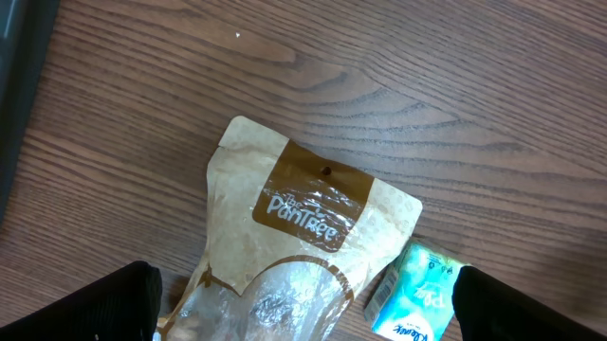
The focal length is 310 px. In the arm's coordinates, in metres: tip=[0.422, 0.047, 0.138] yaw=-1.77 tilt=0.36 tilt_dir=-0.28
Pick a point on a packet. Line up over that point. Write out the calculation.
Packet: pixel (310, 223)
Going straight down, the gripper lands at: (298, 202)
Gap right in the image: about 0.009 m
Gap up in the image: about -0.015 m
Image right, in the arm's axes = (cos(yaw), sin(yaw)) = (cos(-1.77), sin(-1.77)) = (-0.198, -0.980)
Image up, in the arm's axes = (-sin(yaw), cos(yaw)) = (0.980, -0.198)
Move = gap right * image right + gap up * image up = 0.009 * (-0.198, -0.980) + (-0.015) * (0.980, -0.198) = (-0.016, -0.006) m
New position = tip + move = (0.422, 0.047) + (-0.016, -0.006) = (0.406, 0.041) m
Length of the move = sqrt((-0.016)^2 + (-0.006)^2) = 0.017 m
Lined up to begin with (within 0.02 m)? 0.017 < 0.02, so yes
